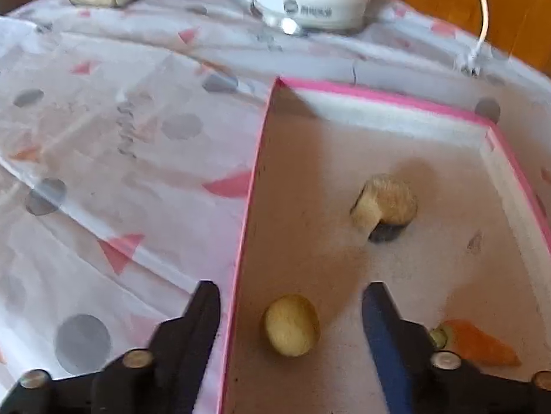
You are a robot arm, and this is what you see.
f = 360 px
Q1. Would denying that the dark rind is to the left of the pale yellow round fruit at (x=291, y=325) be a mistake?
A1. no

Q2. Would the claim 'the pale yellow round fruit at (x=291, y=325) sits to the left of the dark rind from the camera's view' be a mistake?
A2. no

